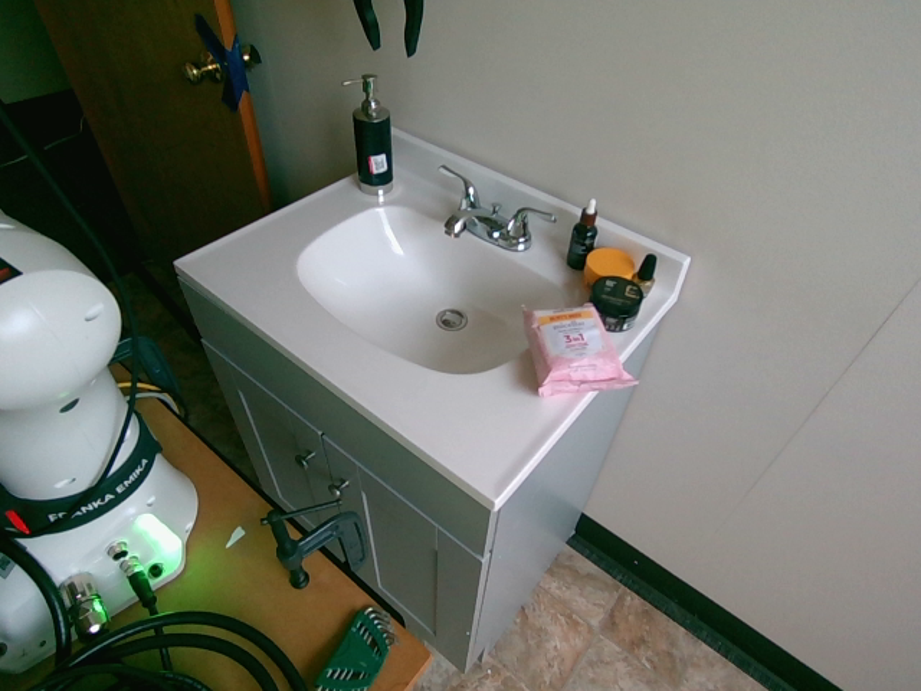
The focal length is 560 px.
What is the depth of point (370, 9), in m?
0.796
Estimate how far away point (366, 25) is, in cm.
80.5
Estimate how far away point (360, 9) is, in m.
0.793
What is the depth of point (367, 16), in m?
0.797
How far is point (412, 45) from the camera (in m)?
0.787
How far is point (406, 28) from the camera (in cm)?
77.3
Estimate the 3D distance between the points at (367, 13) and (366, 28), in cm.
1.9
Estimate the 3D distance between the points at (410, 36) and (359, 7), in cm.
9.0
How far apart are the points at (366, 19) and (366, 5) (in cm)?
1.8
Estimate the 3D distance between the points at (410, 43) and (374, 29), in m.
0.075
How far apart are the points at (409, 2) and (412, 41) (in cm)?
4.8
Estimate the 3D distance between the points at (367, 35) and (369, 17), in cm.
2.2
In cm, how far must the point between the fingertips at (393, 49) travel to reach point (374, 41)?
3.3
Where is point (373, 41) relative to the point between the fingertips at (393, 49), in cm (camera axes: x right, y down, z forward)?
-3.0, -1.5, 0.5
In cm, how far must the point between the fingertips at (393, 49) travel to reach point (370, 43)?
3.5
